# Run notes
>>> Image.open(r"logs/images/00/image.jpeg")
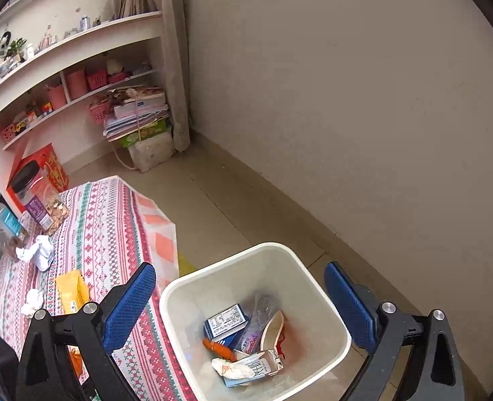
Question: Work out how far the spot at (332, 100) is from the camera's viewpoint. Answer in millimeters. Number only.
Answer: 405

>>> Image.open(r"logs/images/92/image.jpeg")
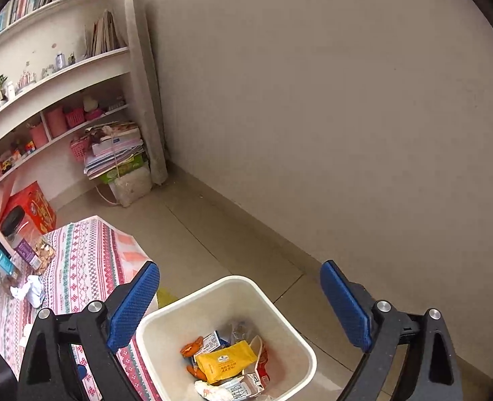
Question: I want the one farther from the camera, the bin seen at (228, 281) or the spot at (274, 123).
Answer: spot at (274, 123)

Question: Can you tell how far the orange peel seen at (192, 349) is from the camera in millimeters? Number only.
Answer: 371

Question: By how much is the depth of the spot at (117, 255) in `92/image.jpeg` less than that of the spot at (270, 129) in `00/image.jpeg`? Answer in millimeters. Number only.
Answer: 191

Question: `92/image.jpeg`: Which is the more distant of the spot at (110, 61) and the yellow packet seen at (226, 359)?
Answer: spot at (110, 61)

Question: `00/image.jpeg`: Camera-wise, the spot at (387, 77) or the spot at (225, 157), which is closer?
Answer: spot at (387, 77)

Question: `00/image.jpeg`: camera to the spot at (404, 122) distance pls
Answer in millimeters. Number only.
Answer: 287

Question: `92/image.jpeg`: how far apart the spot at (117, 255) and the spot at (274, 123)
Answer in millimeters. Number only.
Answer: 504

